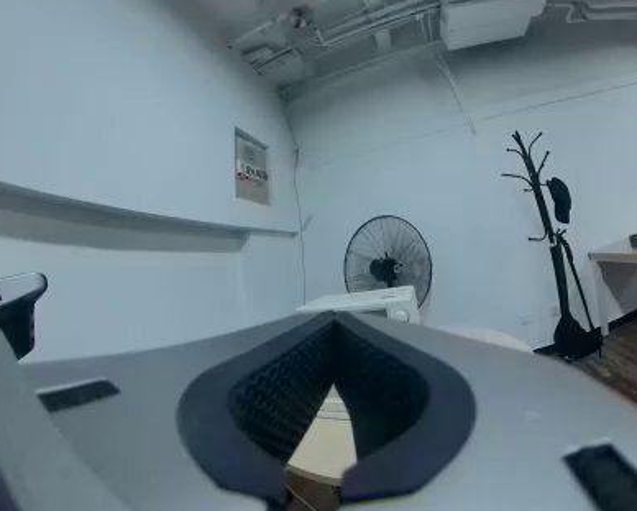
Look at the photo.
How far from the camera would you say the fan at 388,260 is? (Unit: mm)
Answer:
1819 mm from the camera.
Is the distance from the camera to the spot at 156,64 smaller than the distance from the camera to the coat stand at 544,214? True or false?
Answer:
true
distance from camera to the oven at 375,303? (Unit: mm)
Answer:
Looks like 856 mm.
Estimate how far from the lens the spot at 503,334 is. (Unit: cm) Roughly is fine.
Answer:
Maybe 92 cm.
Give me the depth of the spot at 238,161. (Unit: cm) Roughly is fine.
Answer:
I'd estimate 177 cm.
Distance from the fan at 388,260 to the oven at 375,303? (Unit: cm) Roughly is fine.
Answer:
They're about 102 cm apart.
